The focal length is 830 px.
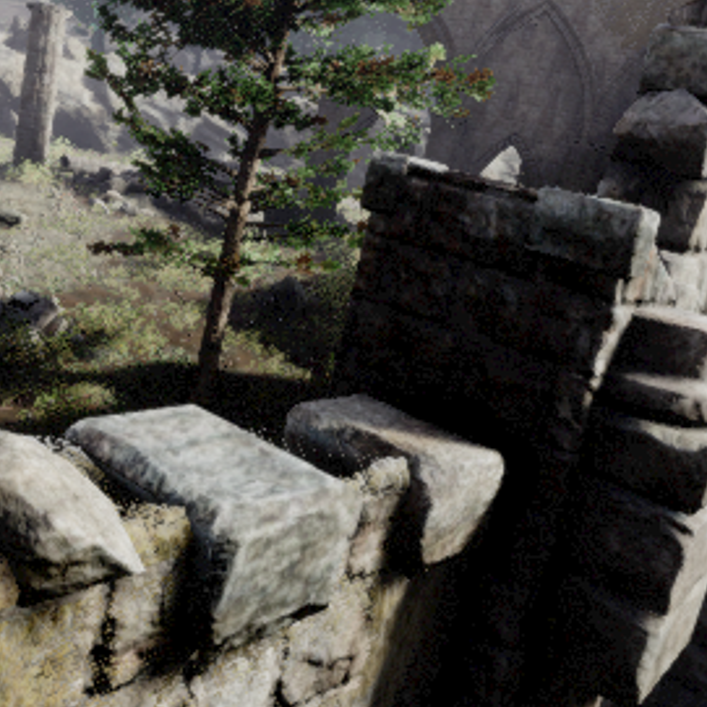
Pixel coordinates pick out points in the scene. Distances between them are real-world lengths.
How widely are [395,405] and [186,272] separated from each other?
15536 mm

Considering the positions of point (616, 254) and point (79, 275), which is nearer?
point (616, 254)

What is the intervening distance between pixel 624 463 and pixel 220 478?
6.66ft

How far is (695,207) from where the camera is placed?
555 centimetres

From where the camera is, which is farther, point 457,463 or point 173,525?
point 457,463

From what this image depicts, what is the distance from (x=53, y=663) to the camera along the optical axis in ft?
6.57

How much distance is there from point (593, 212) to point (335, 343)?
1451 cm

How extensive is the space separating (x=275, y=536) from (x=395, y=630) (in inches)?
55.4

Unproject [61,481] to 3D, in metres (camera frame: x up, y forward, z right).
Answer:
(-0.30, 1.94, -0.70)

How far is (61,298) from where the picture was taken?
16890 mm

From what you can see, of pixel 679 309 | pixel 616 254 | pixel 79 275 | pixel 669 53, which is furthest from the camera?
pixel 79 275

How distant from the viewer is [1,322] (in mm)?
14747

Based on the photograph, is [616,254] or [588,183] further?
[588,183]

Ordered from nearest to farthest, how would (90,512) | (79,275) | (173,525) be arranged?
(90,512), (173,525), (79,275)

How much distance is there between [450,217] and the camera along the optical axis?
4006 mm

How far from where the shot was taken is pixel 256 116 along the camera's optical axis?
13.3 metres

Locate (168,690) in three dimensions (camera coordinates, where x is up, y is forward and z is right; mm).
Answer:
(-971, 2435, -548)

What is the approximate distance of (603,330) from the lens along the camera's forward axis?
3674 mm

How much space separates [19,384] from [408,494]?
1179 centimetres

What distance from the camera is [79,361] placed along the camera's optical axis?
581 inches

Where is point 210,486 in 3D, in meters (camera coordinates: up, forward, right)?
(-0.38, 2.43, -0.43)

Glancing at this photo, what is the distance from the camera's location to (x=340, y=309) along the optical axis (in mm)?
19862

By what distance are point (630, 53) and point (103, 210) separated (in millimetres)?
15533
